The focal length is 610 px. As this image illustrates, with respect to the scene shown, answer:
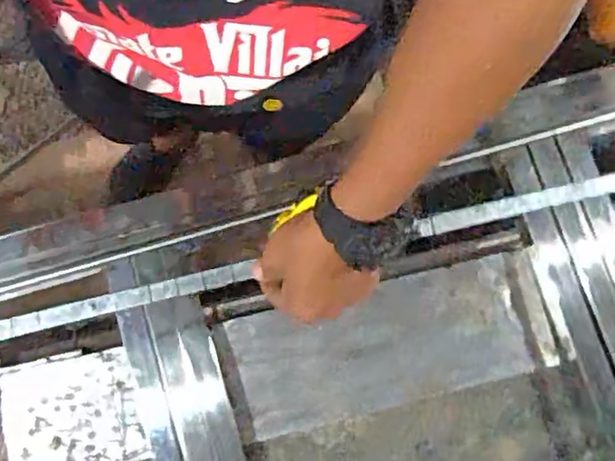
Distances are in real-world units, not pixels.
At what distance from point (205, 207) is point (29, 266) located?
16.3 centimetres

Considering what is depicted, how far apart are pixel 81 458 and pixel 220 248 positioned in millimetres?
229

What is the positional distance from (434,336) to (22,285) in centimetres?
38.2

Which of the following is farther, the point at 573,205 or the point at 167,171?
the point at 573,205

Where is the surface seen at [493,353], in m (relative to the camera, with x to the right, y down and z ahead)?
(0.169, 0.111, 0.612)

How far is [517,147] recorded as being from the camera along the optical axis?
24.01 inches

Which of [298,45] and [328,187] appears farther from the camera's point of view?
[328,187]

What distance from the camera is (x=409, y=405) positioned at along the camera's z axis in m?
0.604

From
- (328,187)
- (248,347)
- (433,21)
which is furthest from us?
(248,347)

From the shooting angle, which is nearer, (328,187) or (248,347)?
(328,187)

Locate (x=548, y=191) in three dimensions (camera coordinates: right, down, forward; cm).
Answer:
(22.1, -3.9, 60.4)

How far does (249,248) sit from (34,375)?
0.231m

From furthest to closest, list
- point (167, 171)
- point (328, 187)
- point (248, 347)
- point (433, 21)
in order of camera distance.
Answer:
point (248, 347) → point (167, 171) → point (328, 187) → point (433, 21)

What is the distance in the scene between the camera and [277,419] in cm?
58.1

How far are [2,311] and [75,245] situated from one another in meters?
0.087

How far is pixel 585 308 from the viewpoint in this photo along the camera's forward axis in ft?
1.998

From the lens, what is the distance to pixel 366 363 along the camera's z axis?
599 millimetres

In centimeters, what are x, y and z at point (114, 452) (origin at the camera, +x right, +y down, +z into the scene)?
(-17.8, 20.0, 56.2)

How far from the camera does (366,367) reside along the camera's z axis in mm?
598

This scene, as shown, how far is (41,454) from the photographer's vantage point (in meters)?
0.554

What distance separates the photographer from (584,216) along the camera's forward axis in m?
0.606

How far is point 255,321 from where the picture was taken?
585 millimetres

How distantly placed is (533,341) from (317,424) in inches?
8.51
